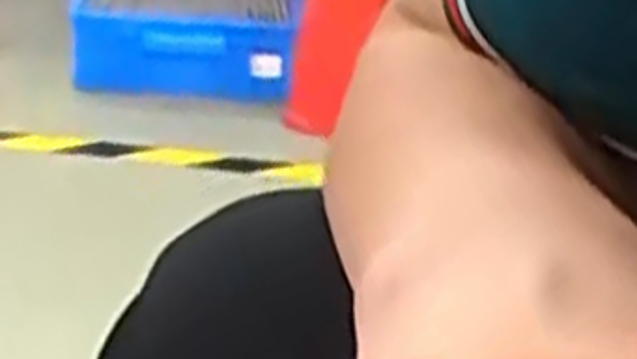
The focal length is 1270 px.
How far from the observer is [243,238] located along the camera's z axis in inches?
16.74

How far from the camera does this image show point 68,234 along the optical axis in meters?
1.583

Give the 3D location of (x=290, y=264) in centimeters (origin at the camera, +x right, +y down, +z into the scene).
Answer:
(-1.0, 2.9, 43.1)

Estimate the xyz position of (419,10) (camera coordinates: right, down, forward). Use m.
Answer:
(0.031, -0.052, 0.392)

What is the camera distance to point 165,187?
1.651 meters

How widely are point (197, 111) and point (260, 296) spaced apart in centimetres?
118.5

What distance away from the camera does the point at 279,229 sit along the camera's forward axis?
0.427 m

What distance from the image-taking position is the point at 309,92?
1.483m

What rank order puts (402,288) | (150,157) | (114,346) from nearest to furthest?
(402,288) → (114,346) → (150,157)

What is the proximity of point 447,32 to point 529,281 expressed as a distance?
0.562 feet

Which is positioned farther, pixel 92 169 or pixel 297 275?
pixel 92 169

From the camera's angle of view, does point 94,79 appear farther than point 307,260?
Yes

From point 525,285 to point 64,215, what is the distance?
1.395 metres

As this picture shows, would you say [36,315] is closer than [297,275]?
No

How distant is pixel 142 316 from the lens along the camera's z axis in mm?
419

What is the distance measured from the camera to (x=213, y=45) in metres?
1.607

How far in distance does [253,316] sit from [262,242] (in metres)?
0.028

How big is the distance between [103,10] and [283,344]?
124.5cm

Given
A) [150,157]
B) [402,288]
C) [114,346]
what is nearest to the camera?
[402,288]

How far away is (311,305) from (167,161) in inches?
44.26

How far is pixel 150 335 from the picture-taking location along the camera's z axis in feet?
1.382

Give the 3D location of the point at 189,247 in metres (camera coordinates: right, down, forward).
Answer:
(-0.043, 0.023, 0.420)

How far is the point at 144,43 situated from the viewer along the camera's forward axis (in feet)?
5.298
